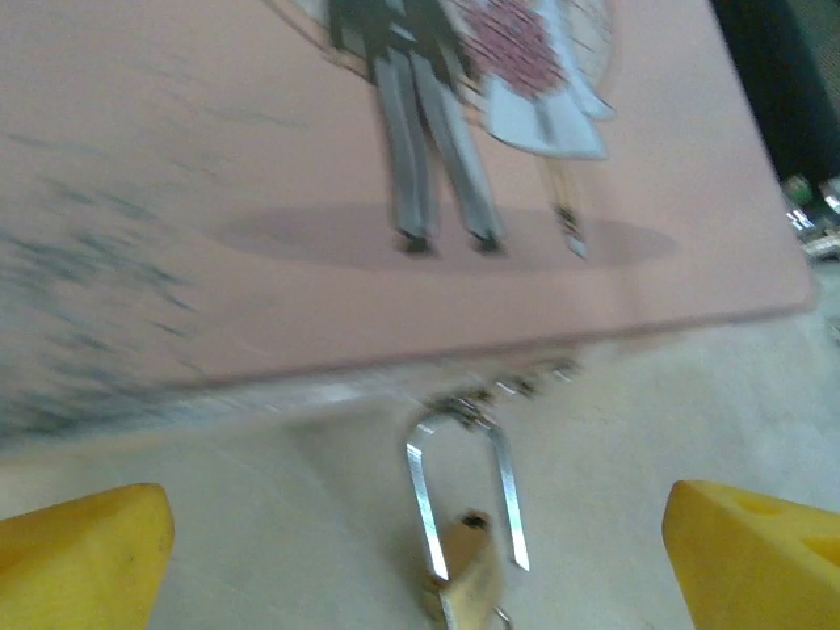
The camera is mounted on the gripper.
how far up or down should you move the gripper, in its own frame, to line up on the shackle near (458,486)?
54 mm down

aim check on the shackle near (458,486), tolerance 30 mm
no

